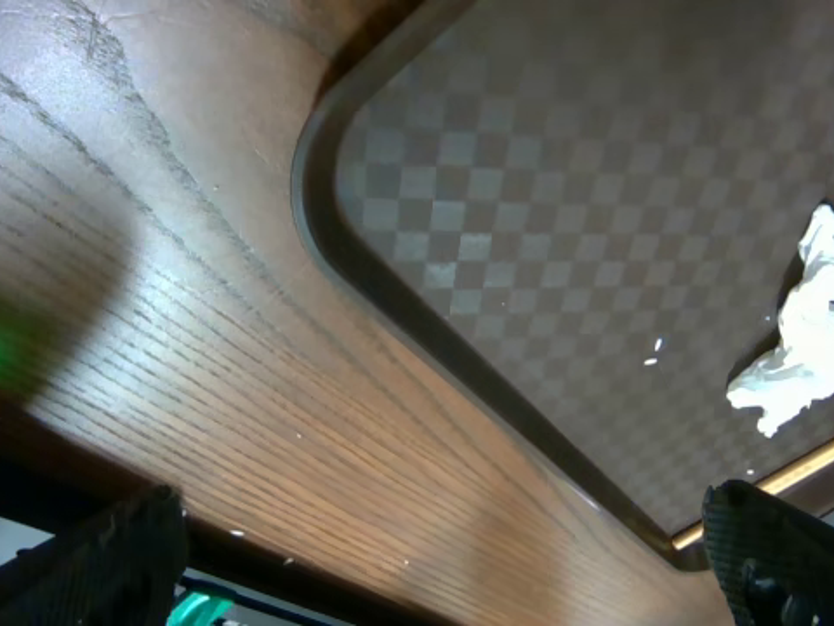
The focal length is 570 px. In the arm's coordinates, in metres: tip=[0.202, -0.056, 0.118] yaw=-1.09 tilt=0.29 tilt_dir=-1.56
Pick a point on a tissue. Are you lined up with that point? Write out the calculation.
Tissue: pixel (800, 339)
Spot straight below the gripper: (344, 214)
Offset right in the image ≈ 0.215 m
Offset up in the image ≈ -0.082 m
Image right, in the arm's axes = (cos(yaw), sin(yaw)) = (cos(-1.09), sin(-1.09)) = (0.462, -0.887)
Image up, in the arm's axes = (-sin(yaw), cos(yaw)) = (0.887, 0.462)
Move = offset right × image right + offset up × image up = 0.215 × (0.462, -0.887) + (-0.082) × (0.887, 0.462) = (0.027, -0.229) m
Target = tip + move = (0.202, -0.056) + (0.027, -0.229) = (0.229, -0.285) m
Distance to move = √(0.027² + (-0.229)²) = 0.231 m
Lined up (within 0.02 m)? 0.231 ≥ 0.02, so no
